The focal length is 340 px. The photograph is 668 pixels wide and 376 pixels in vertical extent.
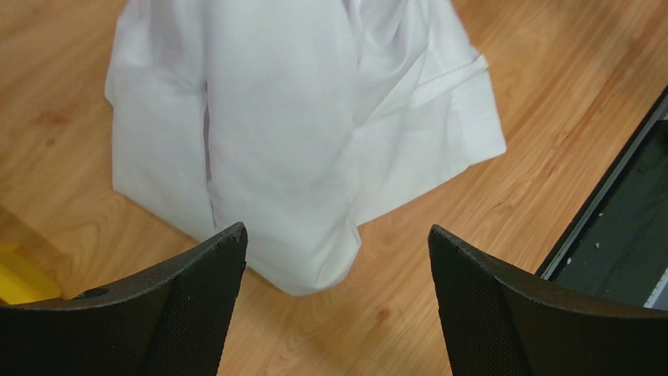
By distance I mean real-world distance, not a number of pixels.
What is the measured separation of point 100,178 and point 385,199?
10.37 inches

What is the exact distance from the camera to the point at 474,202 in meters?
0.371

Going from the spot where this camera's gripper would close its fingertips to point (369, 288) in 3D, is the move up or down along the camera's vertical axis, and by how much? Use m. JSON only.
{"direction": "down", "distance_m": 0.080}

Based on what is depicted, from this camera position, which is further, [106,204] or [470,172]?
[470,172]

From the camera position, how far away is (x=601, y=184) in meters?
0.409

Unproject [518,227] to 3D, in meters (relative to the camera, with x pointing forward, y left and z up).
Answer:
(0.382, -0.204, -0.041)

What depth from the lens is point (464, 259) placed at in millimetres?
107

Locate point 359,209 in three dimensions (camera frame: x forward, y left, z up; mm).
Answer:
(342, -21, -18)

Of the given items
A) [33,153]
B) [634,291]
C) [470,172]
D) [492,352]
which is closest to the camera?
[492,352]

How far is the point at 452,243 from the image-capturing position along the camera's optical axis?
0.121 m

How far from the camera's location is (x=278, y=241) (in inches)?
10.70

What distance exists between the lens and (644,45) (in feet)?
1.409

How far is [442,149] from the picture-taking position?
1.194 ft

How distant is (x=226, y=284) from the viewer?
122 millimetres

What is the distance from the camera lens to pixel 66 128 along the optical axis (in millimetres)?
291

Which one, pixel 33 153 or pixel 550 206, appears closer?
pixel 33 153

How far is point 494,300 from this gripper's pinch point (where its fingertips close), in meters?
0.075

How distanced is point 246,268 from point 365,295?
0.120 m

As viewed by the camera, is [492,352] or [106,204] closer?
[492,352]

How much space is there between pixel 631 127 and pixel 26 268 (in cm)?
65.3

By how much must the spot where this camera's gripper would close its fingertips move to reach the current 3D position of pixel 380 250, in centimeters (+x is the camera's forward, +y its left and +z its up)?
(19.8, -4.4, -4.2)

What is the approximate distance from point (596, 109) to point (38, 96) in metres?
0.587

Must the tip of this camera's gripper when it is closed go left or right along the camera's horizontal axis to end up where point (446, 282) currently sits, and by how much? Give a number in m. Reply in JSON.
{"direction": "right", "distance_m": 0.040}

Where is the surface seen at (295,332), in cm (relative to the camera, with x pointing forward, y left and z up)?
(32.6, 4.2, -13.6)

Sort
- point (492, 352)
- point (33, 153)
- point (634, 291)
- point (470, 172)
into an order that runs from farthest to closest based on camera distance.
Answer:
1. point (634, 291)
2. point (470, 172)
3. point (33, 153)
4. point (492, 352)

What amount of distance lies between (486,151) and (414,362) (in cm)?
23.8

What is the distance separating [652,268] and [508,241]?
204 mm
